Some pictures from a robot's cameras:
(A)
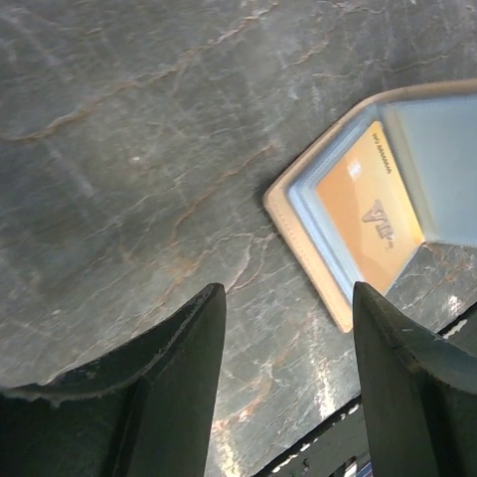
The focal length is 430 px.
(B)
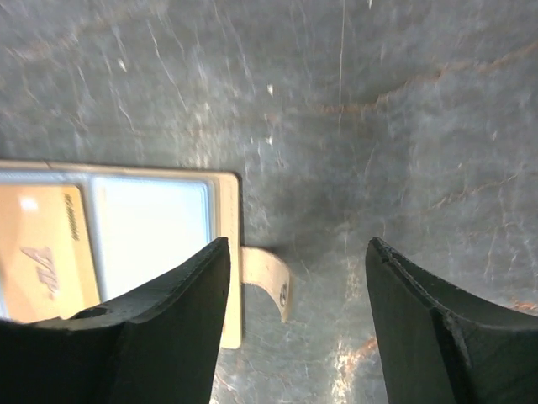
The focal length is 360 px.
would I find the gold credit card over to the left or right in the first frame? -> Right.
